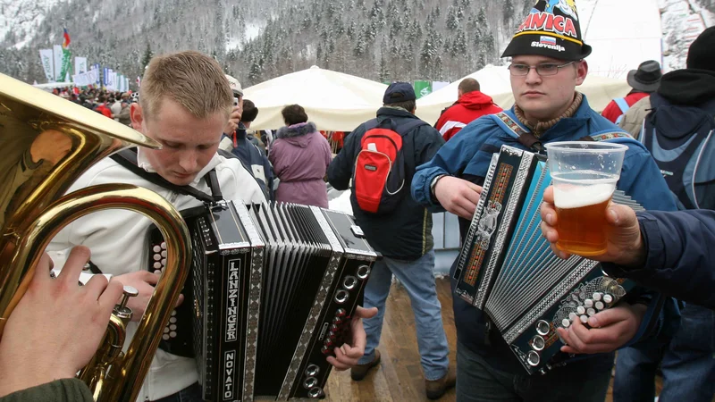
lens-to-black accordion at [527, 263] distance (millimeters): 1223
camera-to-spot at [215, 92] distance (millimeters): 1200
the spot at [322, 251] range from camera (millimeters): 1161
